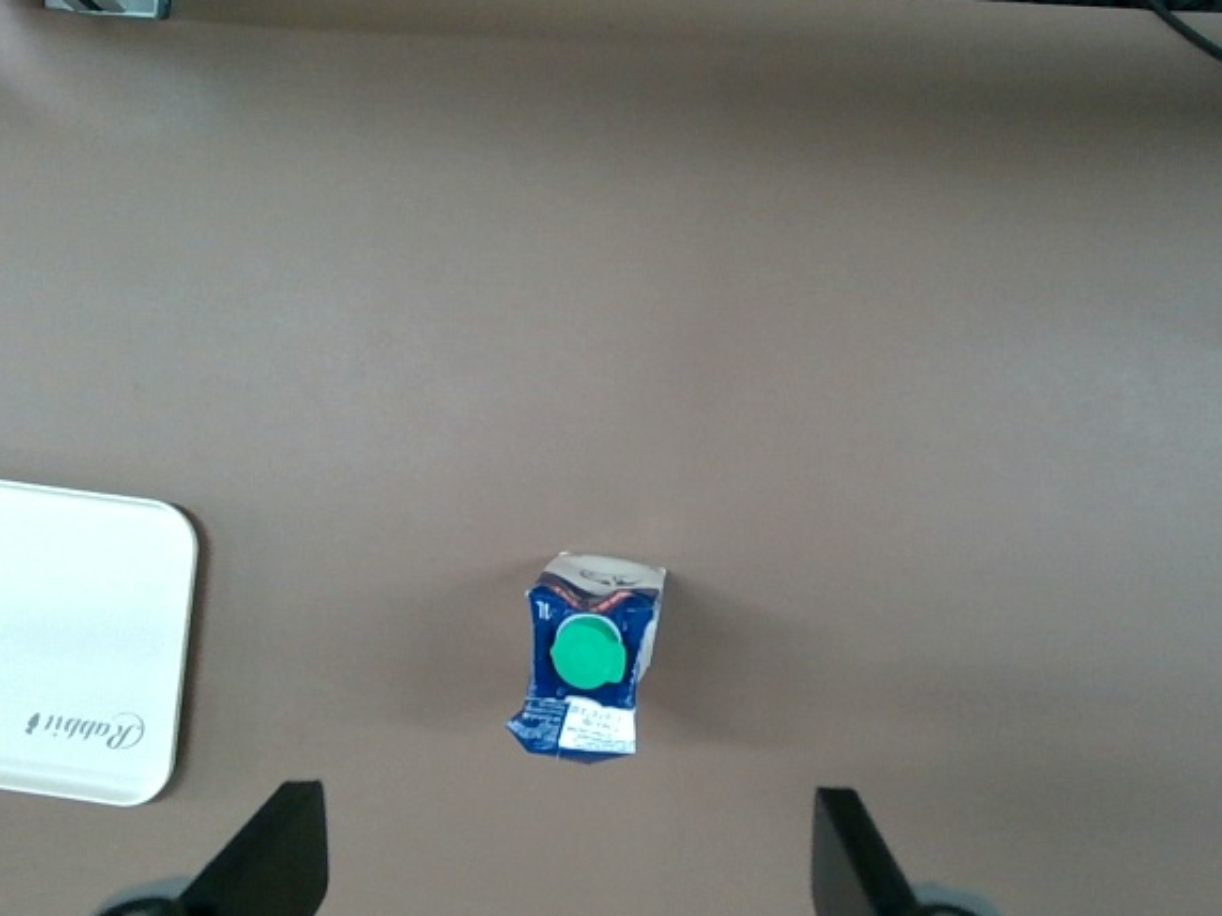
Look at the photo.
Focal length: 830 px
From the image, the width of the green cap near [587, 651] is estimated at 3 centimeters.
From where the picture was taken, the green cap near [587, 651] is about 39 centimeters away.
